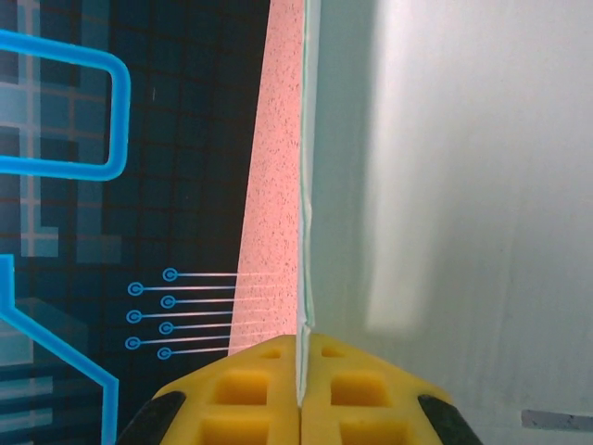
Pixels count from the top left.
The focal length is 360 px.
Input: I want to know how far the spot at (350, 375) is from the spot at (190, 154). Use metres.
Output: Approximately 0.391 metres.
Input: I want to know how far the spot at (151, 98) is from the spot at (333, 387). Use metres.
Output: Approximately 0.398 metres.
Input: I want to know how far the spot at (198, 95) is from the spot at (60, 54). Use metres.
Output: Approximately 0.136 metres.
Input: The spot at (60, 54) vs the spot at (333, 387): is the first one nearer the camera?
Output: No.
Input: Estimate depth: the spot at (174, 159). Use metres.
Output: Approximately 0.415 metres.
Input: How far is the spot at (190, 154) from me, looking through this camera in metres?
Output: Approximately 0.421 metres.
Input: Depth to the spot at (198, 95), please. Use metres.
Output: Approximately 0.408 metres.
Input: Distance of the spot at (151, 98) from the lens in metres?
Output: Approximately 0.391 metres.
